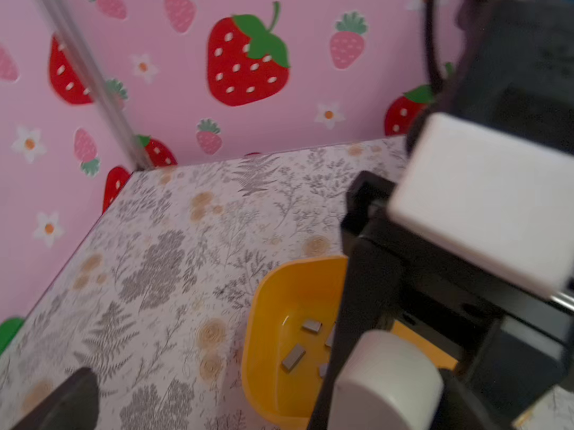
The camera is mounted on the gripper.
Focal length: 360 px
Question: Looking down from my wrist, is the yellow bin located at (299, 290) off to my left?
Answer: nope

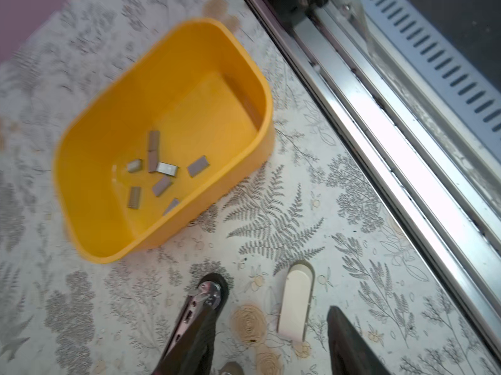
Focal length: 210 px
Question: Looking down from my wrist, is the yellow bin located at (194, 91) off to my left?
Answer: yep

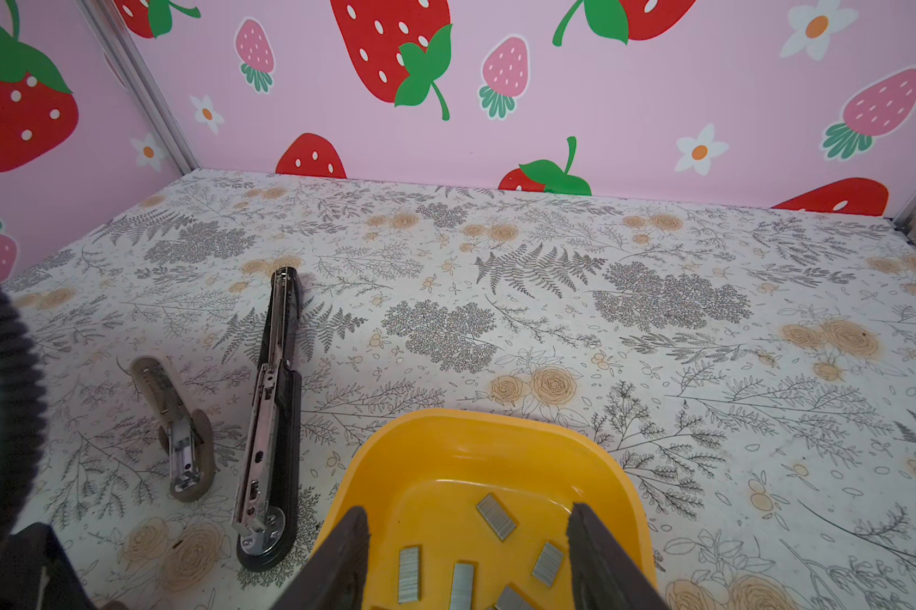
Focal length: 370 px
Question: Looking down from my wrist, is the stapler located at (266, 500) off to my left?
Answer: yep

